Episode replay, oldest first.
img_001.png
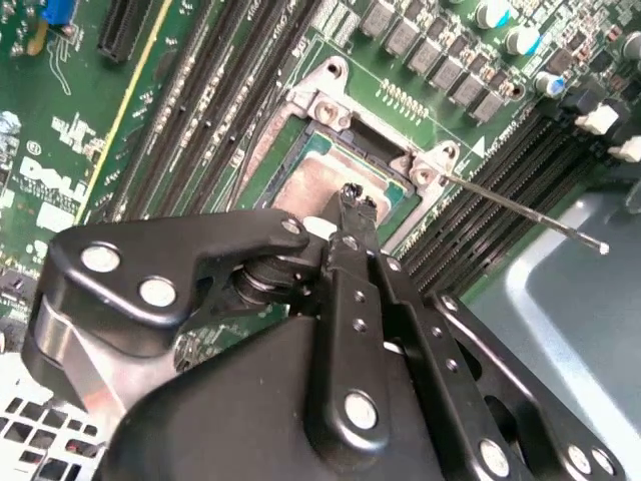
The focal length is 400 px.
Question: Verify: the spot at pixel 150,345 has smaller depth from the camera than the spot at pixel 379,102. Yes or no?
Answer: Yes

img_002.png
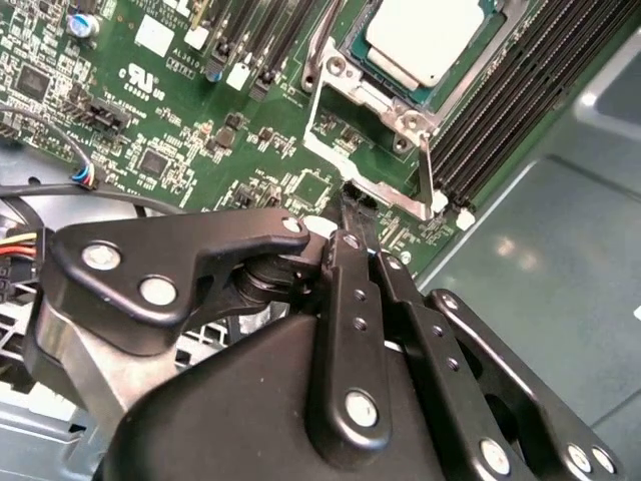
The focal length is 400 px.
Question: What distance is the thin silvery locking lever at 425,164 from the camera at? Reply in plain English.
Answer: 203 millimeters from the camera.

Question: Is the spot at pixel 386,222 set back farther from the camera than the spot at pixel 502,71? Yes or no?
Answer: Yes

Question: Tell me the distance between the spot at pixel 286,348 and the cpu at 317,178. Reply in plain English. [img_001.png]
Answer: Looks like 91 millimeters.

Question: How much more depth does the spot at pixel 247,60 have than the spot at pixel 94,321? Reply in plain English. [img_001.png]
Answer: 74 millimeters behind.

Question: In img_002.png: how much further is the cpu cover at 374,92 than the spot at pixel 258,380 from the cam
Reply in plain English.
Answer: The cpu cover at 374,92 sits 118 millimeters further back.

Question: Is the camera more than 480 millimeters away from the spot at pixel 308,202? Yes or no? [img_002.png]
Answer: No

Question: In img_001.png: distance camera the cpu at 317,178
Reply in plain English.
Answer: Around 156 millimeters.

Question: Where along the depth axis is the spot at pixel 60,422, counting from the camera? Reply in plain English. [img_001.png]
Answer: That's 237 millimeters.

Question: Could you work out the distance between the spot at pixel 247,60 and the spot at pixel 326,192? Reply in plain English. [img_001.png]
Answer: approx 56 millimeters

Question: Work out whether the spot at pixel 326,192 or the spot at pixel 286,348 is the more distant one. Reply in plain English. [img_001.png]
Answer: It would be the spot at pixel 326,192.

